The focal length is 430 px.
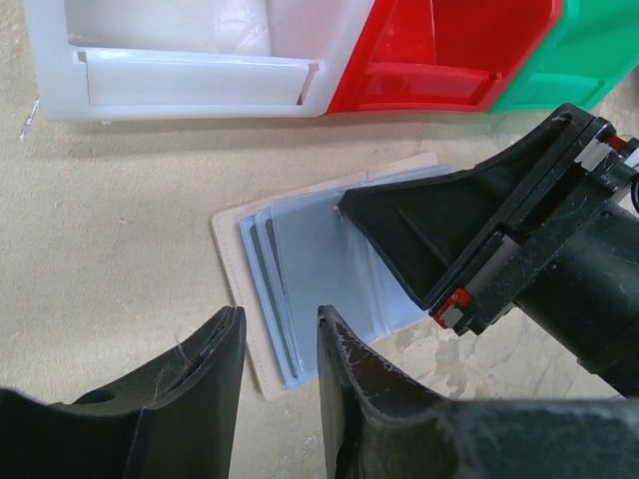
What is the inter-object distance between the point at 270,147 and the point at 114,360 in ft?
0.425

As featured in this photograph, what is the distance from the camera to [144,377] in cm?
8.2

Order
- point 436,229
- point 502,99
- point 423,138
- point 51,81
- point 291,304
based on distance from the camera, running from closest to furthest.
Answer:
point 51,81 → point 436,229 → point 291,304 → point 502,99 → point 423,138

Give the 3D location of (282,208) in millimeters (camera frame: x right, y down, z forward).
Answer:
(-20, -16, 225)

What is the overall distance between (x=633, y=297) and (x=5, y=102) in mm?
247

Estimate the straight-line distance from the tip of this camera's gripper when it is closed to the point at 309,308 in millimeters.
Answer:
86

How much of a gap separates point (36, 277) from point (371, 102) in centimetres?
17.3

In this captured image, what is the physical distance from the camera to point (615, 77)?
0.311 meters

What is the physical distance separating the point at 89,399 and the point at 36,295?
0.435 ft

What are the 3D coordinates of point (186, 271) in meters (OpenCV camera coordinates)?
(-0.065, 0.016, 0.207)

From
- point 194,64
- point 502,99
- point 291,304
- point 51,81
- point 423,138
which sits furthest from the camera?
point 423,138

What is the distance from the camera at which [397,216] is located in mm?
218

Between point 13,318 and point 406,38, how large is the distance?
10.30 inches

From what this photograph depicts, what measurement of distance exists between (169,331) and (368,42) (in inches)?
6.32

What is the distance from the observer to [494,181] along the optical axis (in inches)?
7.18

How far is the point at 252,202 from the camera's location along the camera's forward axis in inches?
8.79

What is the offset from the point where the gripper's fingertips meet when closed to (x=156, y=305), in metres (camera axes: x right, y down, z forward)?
(-0.064, 0.005, 0.052)

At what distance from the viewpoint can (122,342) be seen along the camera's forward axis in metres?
0.192

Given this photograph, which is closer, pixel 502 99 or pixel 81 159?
pixel 81 159

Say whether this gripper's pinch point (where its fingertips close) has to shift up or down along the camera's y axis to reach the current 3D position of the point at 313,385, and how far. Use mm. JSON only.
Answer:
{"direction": "down", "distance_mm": 59}

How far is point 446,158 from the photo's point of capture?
0.981ft

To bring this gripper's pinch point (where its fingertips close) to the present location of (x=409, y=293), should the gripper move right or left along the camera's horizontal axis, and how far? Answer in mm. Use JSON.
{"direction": "right", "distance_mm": 56}

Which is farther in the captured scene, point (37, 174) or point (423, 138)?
point (423, 138)

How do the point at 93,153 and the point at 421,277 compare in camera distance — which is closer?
the point at 93,153

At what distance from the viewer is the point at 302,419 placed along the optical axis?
24.6 cm

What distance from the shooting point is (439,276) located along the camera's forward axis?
20.3 centimetres

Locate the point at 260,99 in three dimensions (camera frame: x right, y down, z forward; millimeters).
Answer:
(-26, -61, 186)
